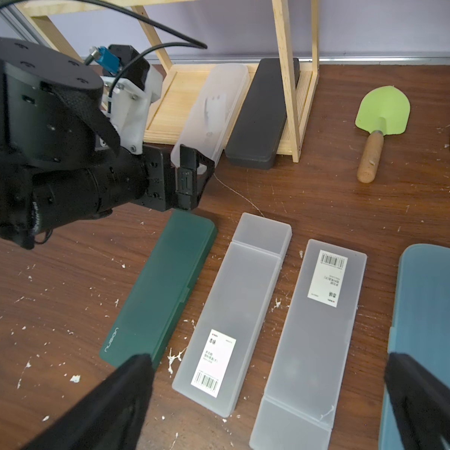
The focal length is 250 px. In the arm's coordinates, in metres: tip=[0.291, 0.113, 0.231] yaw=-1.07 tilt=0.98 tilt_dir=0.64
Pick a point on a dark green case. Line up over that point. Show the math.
Dark green case: at (141, 330)
Spot straight below the gripper: (297, 373)
Gap right in the image ≈ -0.191 m
Gap up in the image ≈ 0.042 m
Image right, in the arm's axes = (cos(yaw), sin(yaw)) = (cos(-1.07), sin(-1.07)) = (0.480, -0.877)
Image up, in the arm's axes = (-sin(yaw), cos(yaw)) = (0.877, 0.480)
Move = gap right * image right + gap up * image up = -0.191 * (0.480, -0.877) + 0.042 * (0.877, 0.480) = (-0.055, 0.188) m
New position = tip + move = (0.291, 0.113) + (-0.055, 0.188) = (0.236, 0.301) m
Length of the move = sqrt((-0.055)^2 + 0.188^2) = 0.196 m
Lined up before the move (within 0.02 m)? 0.196 >= 0.02, so no
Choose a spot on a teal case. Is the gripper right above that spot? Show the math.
Teal case: at (434, 329)
Spot straight below the gripper: (297, 373)
Gap right in the image ≈ 0.141 m
Gap up in the image ≈ 0.039 m
Image right, in the arm's axes = (cos(yaw), sin(yaw)) = (cos(-1.07), sin(-1.07)) = (0.480, -0.877)
Image up, in the arm's axes = (-sin(yaw), cos(yaw)) = (0.877, 0.480)
Move = gap right * image right + gap up * image up = 0.141 * (0.480, -0.877) + 0.039 * (0.877, 0.480) = (0.102, -0.105) m
New position = tip + move = (0.291, 0.113) + (0.102, -0.105) = (0.393, 0.008) m
Length of the move = sqrt(0.102^2 + (-0.105)^2) = 0.146 m
Lined up (within 0.02 m)? 0.146 >= 0.02, so no
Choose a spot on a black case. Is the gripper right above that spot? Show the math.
Black case: at (254, 141)
Spot straight below the gripper: (297, 373)
Gap right in the image ≈ -0.043 m
Gap up in the image ≈ 0.281 m
Image right, in the arm's axes = (cos(yaw), sin(yaw)) = (cos(-1.07), sin(-1.07)) = (0.480, -0.877)
Image up, in the arm's axes = (-sin(yaw), cos(yaw)) = (0.877, 0.480)
Move = gap right * image right + gap up * image up = -0.043 * (0.480, -0.877) + 0.281 * (0.877, 0.480) = (0.226, 0.173) m
New position = tip + move = (0.291, 0.113) + (0.226, 0.173) = (0.517, 0.286) m
Length of the move = sqrt(0.226^2 + 0.173^2) = 0.285 m
Lined up (within 0.02 m)? 0.285 >= 0.02, so no
